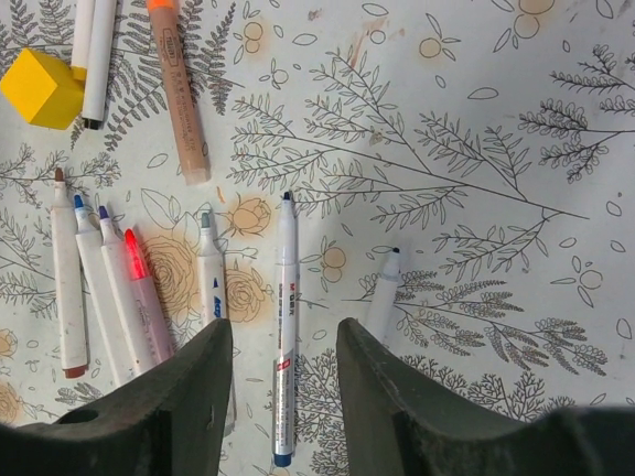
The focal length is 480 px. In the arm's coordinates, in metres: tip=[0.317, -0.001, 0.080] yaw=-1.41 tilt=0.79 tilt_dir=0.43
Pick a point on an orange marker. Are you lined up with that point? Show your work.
Orange marker: at (185, 121)
Spot straight below the gripper: (328, 288)
Offset right in the image ≈ -0.064 m
Offset up in the image ≈ 0.078 m
Image right, in the arm's axes = (cos(yaw), sin(yaw)) = (cos(-1.41), sin(-1.41)) = (0.160, -0.987)
Image up, in the arm's axes = (-sin(yaw), cos(yaw)) = (0.987, 0.160)
Move = offset right · image right + offset up · image up = -0.064 · (0.160, -0.987) + 0.078 · (0.987, 0.160) = (0.067, 0.076) m
Goal = tip + move = (0.317, -0.001) + (0.067, 0.076) = (0.384, 0.075) m
Length of the move = √(0.067² + 0.076²) = 0.101 m
Lined up (within 0.02 m)? 0.101 ≥ 0.02, so no
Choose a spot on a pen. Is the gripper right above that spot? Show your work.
Pen: at (286, 358)
Spot straight below the gripper: (328, 288)
Offset right in the image ≈ -0.018 m
Offset up in the image ≈ -0.032 m
Image right, in the arm's axes = (cos(yaw), sin(yaw)) = (cos(-1.41), sin(-1.41)) = (0.160, -0.987)
Image up, in the arm's axes = (-sin(yaw), cos(yaw)) = (0.987, 0.160)
Move = offset right · image right + offset up · image up = -0.018 · (0.160, -0.987) + (-0.032) · (0.987, 0.160) = (-0.034, 0.013) m
Goal = tip + move = (0.317, -0.001) + (-0.034, 0.013) = (0.283, 0.012) m
Length of the move = √((-0.034)² + 0.013²) = 0.036 m
Lined up (within 0.02 m)? 0.036 ≥ 0.02, so no
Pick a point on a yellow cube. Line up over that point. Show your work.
Yellow cube: at (42, 90)
Spot straight below the gripper: (328, 288)
Offset right in the image ≈ -0.130 m
Offset up in the image ≈ 0.093 m
Image right, in the arm's axes = (cos(yaw), sin(yaw)) = (cos(-1.41), sin(-1.41)) = (0.160, -0.987)
Image up, in the arm's axes = (-sin(yaw), cos(yaw)) = (0.987, 0.160)
Move = offset right · image right + offset up · image up = -0.130 · (0.160, -0.987) + 0.093 · (0.987, 0.160) = (0.071, 0.143) m
Goal = tip + move = (0.317, -0.001) + (0.071, 0.143) = (0.388, 0.142) m
Length of the move = √(0.071² + 0.143²) = 0.160 m
Lined up before the move (within 0.02 m)? 0.160 ≥ 0.02, so no
